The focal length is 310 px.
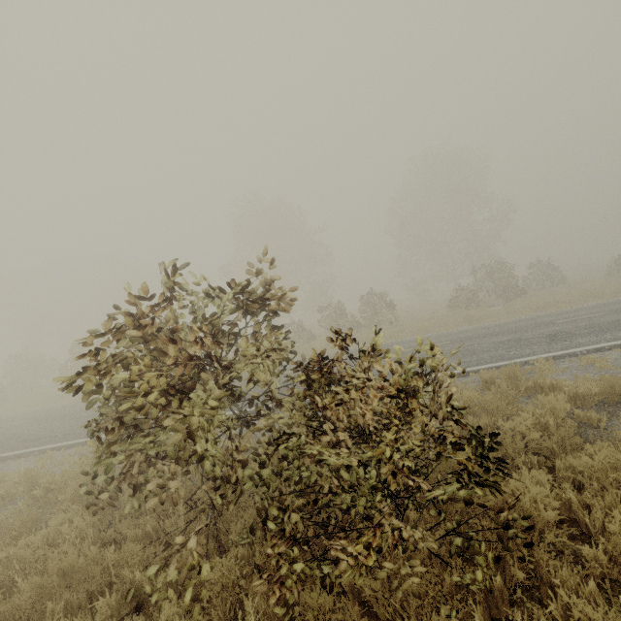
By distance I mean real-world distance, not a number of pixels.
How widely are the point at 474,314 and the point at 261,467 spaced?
61.8 ft

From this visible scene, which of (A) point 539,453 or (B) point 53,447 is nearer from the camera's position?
(A) point 539,453

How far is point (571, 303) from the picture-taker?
17469mm

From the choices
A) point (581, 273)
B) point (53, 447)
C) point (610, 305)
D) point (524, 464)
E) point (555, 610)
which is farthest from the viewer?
point (581, 273)

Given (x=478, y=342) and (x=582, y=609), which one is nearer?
(x=582, y=609)

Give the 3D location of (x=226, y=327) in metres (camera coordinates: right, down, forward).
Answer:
(-8.02, 1.62, 29.67)

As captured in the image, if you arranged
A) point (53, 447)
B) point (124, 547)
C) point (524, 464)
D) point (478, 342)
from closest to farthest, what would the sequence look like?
1. point (124, 547)
2. point (524, 464)
3. point (53, 447)
4. point (478, 342)

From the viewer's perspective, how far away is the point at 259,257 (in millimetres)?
4410

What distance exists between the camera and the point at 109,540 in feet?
15.4

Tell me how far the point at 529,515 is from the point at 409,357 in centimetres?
162

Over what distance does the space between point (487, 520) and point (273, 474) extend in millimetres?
2341

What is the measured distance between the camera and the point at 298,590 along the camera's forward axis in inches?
111

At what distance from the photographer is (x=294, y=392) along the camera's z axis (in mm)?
3160

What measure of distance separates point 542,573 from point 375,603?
1.49m

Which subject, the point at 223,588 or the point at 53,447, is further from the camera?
the point at 53,447

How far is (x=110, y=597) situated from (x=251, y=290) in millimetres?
3981

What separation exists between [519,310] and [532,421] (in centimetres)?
1577
